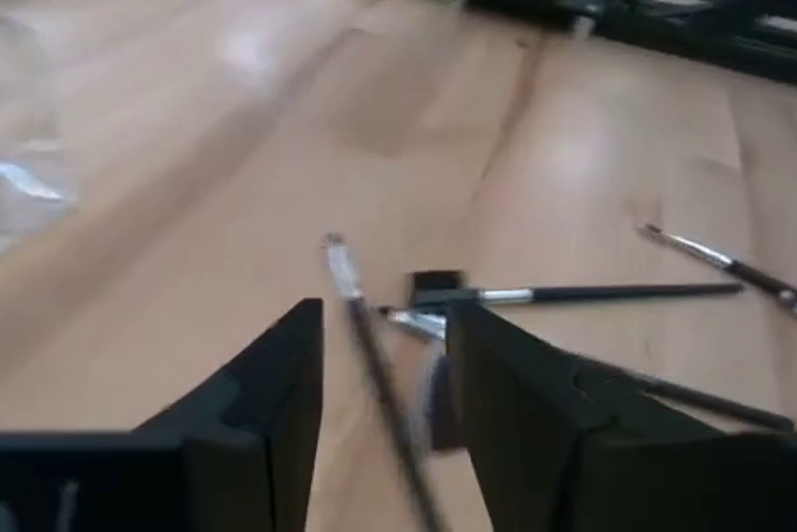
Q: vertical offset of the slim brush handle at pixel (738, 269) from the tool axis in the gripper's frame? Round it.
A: down by 5 cm
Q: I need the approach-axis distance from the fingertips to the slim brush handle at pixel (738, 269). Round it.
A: around 13 cm
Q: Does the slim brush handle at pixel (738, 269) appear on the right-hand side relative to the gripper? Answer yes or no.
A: yes
